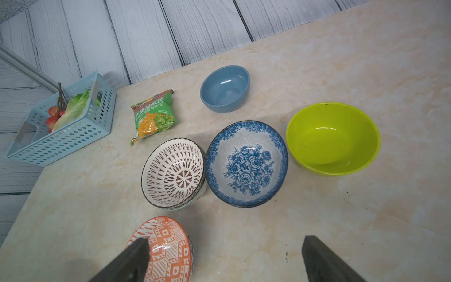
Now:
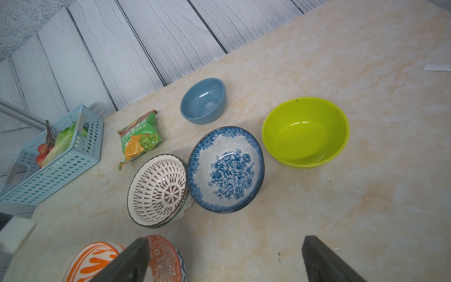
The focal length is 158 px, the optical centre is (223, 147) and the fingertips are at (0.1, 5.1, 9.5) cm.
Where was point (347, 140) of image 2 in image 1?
[376, 155]
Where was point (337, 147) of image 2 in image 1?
[364, 160]
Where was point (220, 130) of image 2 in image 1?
[244, 122]
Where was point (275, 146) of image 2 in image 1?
[296, 148]
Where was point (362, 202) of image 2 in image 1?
[377, 218]
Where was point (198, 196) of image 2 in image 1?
[215, 186]
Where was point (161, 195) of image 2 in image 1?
[174, 178]
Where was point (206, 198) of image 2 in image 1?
[222, 189]
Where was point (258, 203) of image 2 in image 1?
[271, 201]
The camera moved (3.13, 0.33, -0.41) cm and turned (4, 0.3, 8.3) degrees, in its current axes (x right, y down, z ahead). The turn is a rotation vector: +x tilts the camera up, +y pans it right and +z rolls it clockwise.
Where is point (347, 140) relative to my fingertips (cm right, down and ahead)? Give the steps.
Same point in image 1: (376, 155)
Lens distortion: small
Corrected for the turn = (376, 155) rotated by (-4, -0.3, -8.3) degrees = (375, 144)
Disparity in x = 375 - 347 = 28 px
Pixels from centre = 375 - 223 = 152 px
Depth = (focal length × move right - pixels from centre × move ahead) / disparity = (158 × 3.13 - 152 × (-0.41)) / 28 = (494.54 - (-62.32)) / 28 = 556.86 / 28 = 19.9 cm
Right of the camera = (x - centre x) × depth / focal length = (347 - 223) × 19.9 / 158 = 15.6 cm
Down from the camera = (y - centre y) × depth / focal length = (140 - 147) × 19.9 / 158 = -0.9 cm
Offset = (right, down, depth) - fingertips = (15.6, -0.9, 19.9) - (0.1, 5.1, 9.5) = (15.5, -6.0, 10.4) cm
Would the fingertips close on that exact spot? no
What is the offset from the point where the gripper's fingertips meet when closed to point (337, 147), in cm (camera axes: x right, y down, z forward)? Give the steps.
Same point in image 1: (364, 160)
Lens distortion: small
Corrected for the turn = (364, 160) rotated by (-4, -0.3, -8.3) degrees = (364, 151)
Disparity in x = 364 - 337 = 27 px
Pixels from centre = 364 - 223 = 141 px
Depth = (focal length × move right - pixels from centre × move ahead) / disparity = (158 × 3.13 - 141 × (-0.41)) / 27 = (494.54 - (-57.81)) / 27 = 552.35 / 27 = 20.5 cm
Right of the camera = (x - centre x) × depth / focal length = (337 - 223) × 20.5 / 158 = 14.8 cm
Down from the camera = (y - centre y) × depth / focal length = (147 - 147) × 20.5 / 158 = 0.0 cm
Offset = (right, down, depth) - fingertips = (14.8, 0.0, 20.5) - (0.1, 5.1, 9.5) = (14.7, -5.1, 11.0) cm
Would the fingertips close on that exact spot? no
